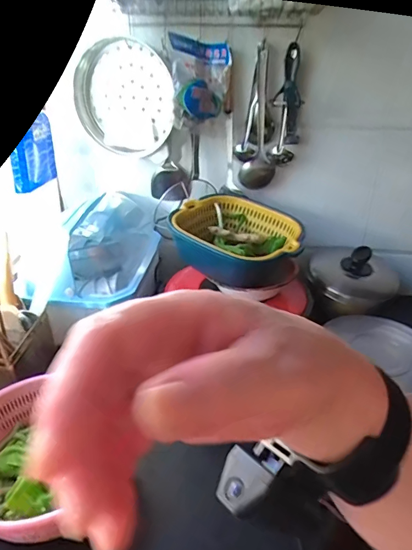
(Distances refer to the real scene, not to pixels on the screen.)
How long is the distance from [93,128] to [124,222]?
223mm

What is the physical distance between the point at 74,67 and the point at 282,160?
0.47 m

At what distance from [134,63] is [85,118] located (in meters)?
0.16

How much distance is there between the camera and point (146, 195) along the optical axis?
102.0 centimetres

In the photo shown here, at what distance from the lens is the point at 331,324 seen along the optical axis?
89.9 cm

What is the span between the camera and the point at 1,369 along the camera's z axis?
2.244 feet

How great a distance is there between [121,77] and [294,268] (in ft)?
1.77

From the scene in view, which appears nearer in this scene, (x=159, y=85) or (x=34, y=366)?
(x=34, y=366)

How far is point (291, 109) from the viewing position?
81.6 cm

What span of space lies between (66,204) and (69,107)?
0.787ft

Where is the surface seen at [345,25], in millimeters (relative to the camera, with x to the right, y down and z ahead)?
(224, -399, 666)

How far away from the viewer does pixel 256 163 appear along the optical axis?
0.92 meters

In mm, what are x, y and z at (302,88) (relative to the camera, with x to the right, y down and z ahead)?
(231, -442, 989)

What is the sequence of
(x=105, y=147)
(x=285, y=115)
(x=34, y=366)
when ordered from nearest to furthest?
(x=34, y=366)
(x=285, y=115)
(x=105, y=147)

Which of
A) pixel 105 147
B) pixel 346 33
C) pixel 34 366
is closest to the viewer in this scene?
pixel 346 33

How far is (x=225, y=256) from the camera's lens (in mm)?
771

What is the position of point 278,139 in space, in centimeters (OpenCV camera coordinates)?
(15.7, -29.4, 90.3)

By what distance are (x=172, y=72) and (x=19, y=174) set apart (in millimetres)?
355

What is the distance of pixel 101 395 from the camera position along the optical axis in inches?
5.06

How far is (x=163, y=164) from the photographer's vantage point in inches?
37.67

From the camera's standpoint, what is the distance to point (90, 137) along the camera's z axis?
94.3cm

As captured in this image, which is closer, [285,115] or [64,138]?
[285,115]

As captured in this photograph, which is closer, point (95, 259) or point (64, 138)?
point (95, 259)
